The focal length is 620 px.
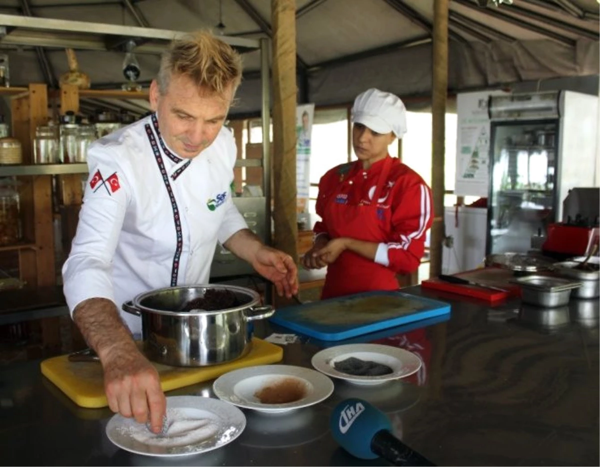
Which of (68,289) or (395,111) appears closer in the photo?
(68,289)

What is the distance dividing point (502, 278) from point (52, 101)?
9.93 feet

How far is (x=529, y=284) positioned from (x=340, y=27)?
5.67 m

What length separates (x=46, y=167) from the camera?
9.24ft

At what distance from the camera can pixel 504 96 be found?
17.9 feet

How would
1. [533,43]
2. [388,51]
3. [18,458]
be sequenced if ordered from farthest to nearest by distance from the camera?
[388,51], [533,43], [18,458]

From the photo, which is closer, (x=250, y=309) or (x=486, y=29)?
(x=250, y=309)

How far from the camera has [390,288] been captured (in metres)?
2.40

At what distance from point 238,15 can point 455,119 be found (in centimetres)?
281

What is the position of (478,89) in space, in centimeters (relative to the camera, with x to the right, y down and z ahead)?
(180, -145, 629)

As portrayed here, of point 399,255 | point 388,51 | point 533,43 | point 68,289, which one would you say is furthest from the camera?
point 388,51

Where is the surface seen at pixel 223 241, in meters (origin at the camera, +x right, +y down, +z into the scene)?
(-0.24, 0.02, 1.93)

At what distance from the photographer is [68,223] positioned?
10.9 ft

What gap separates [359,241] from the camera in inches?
92.7

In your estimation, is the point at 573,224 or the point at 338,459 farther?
the point at 573,224

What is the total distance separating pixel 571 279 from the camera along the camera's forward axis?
2180 mm

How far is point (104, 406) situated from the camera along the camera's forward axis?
47.3 inches

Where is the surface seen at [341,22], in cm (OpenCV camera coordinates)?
(47, -236, 698)

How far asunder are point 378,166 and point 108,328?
1542 millimetres

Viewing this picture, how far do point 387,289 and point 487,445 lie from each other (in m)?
1.30

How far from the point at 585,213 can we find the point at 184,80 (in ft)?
7.01

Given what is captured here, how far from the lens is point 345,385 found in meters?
1.32

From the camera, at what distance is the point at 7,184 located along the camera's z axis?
3.26 metres
